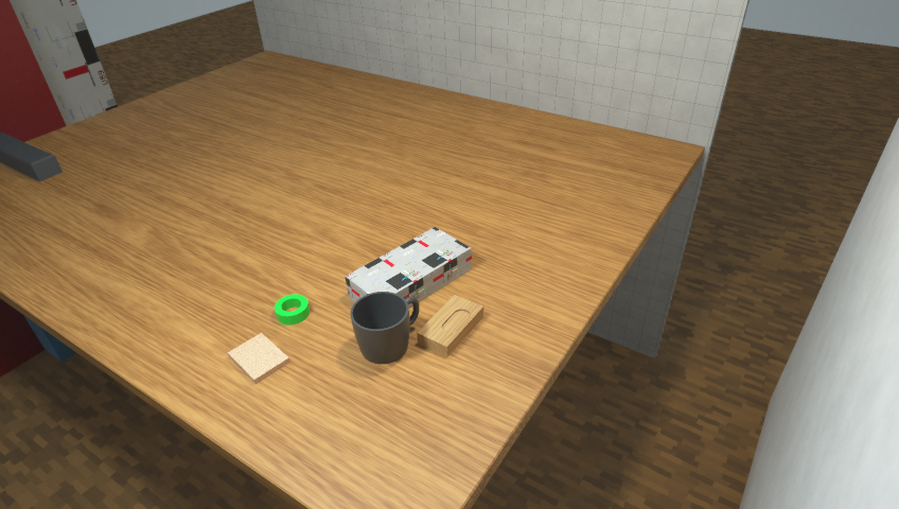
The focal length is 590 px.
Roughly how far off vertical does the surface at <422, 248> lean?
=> 90°.
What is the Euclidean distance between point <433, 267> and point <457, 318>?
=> 10.5 cm.
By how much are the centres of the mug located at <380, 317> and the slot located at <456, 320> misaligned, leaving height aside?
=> 11.5 cm.
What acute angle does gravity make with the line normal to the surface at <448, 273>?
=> 90°.
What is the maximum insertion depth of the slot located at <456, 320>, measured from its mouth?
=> 0.3 cm.
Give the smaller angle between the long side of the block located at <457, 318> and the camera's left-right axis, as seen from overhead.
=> 56°.
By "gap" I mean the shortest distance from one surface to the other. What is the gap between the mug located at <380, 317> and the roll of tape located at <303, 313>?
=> 11.0 cm.
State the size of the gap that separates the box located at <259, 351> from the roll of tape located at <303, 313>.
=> 3.8 cm.
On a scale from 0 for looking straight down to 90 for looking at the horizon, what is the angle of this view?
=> 53°.
